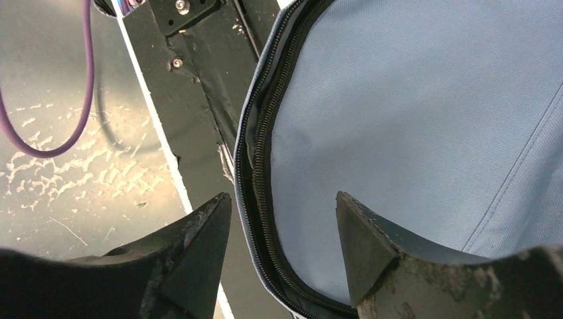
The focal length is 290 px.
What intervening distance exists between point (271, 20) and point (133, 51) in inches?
6.21

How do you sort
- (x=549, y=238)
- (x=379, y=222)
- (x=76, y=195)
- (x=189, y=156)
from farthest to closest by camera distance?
(x=76, y=195), (x=189, y=156), (x=549, y=238), (x=379, y=222)

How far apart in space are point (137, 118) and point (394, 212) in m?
0.274

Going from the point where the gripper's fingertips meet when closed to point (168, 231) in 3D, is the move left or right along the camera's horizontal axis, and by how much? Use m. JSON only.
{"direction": "left", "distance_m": 0.037}

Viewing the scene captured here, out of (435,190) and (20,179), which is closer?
(435,190)

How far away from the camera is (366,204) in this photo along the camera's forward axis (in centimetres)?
22.0

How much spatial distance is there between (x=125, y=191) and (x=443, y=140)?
31.4 cm

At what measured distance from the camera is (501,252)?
193 mm

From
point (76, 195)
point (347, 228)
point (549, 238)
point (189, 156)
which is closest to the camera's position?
point (347, 228)

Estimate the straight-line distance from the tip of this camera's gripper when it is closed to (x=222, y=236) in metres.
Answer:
0.037

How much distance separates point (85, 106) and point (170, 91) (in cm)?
12.0

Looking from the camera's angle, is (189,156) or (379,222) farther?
(189,156)

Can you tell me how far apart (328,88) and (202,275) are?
14.7cm

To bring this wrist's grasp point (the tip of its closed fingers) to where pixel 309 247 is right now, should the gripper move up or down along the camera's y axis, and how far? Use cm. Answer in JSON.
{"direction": "down", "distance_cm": 4.6}

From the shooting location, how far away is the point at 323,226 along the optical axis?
21.8cm

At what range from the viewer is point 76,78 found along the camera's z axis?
33.5cm

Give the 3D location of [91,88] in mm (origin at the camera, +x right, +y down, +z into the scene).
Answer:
(-222, -85, 327)

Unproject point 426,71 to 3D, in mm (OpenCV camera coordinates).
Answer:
(104, -67, 208)

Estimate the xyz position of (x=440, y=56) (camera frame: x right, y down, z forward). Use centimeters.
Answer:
(11.2, -7.7, 20.5)

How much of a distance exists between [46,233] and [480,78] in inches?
18.90

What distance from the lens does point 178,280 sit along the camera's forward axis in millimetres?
78

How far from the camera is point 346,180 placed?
0.219 metres

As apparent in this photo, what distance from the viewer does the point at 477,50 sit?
201mm

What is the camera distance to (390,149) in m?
0.220

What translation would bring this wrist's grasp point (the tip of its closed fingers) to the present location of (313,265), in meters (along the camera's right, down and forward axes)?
(0.023, 0.059, 0.067)

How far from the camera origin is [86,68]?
33.1 cm

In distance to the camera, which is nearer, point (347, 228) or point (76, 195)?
point (347, 228)
